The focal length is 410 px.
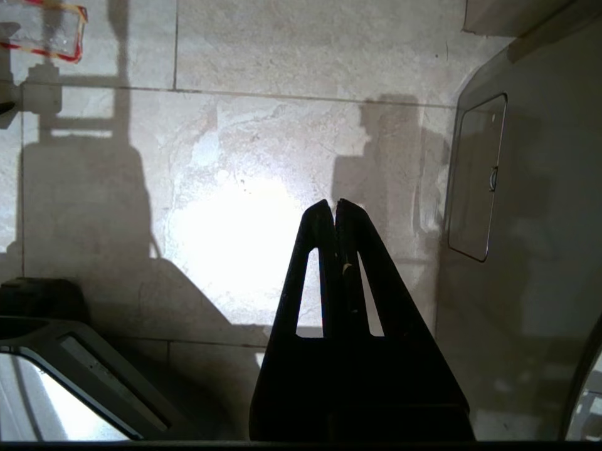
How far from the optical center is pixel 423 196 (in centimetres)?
50.9

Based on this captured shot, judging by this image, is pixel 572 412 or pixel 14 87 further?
pixel 14 87

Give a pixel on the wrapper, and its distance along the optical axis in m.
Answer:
[32,27], 0.495 m

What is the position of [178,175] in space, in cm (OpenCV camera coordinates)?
(-15.6, -6.3, 51.3)

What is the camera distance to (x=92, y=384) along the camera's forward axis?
1.009 feet

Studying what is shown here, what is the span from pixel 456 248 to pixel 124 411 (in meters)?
0.365

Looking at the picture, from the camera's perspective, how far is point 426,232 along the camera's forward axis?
514mm

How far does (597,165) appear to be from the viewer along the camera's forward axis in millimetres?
238

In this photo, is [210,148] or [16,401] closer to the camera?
[16,401]

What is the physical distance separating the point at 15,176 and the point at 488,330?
0.579 meters

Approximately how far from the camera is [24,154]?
513 millimetres

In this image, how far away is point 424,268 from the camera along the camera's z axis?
521 mm

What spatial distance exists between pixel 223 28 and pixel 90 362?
0.395 m

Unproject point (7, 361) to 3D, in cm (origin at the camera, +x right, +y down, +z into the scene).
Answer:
(-20.9, 9.7, 28.5)

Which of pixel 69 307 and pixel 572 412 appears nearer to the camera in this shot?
pixel 572 412

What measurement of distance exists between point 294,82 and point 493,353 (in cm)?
36.6

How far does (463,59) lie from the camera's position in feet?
1.604

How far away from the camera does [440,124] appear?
1.633 ft
